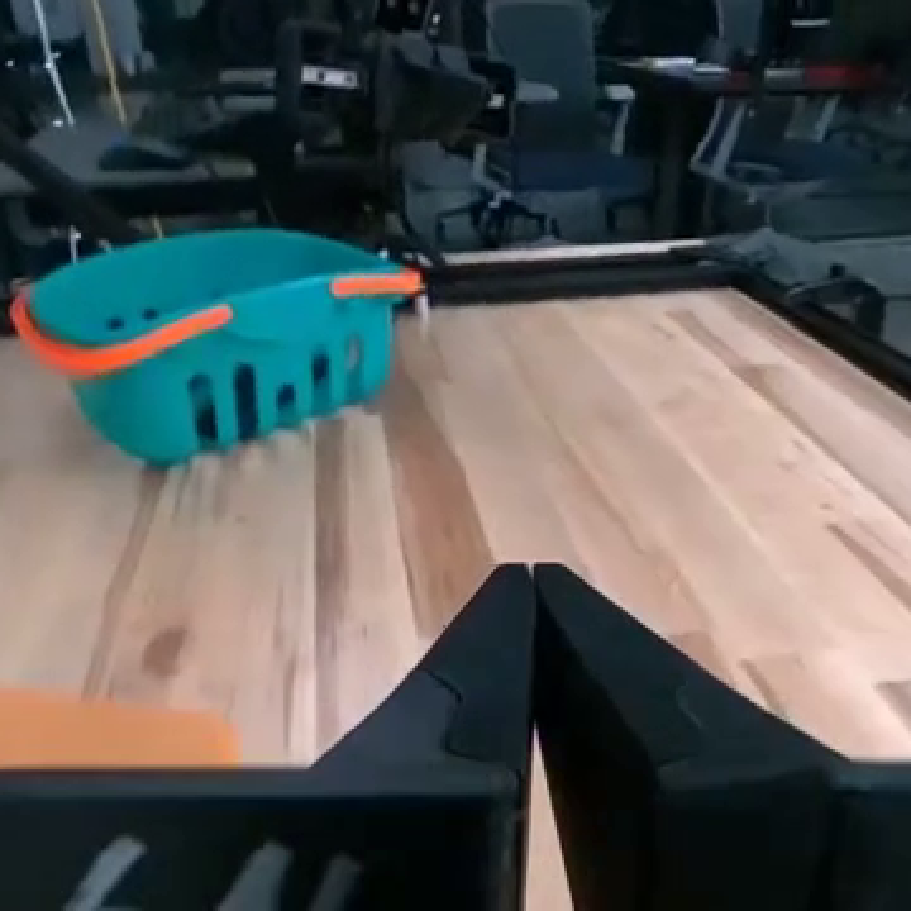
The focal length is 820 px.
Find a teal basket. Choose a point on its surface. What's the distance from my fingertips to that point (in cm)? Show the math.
Where the fingertips would meet: pixel (537, 596), depth ≈ 10.9 cm
Teal basket: pixel (211, 330), depth ≈ 45.6 cm
Ahead = object depth - fingertip depth = 45.6 - 10.9 = 34.7 cm
Right of the fingertips ≈ -14.8 cm
Down from the fingertips ≈ -8.9 cm
Straight-line distance = √(ahead² + right² + down²) = √(34.7² + (-14.8)² + (-8.9)²) = 38.8 cm
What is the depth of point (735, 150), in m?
3.334
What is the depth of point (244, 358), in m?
0.482
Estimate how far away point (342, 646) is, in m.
0.358
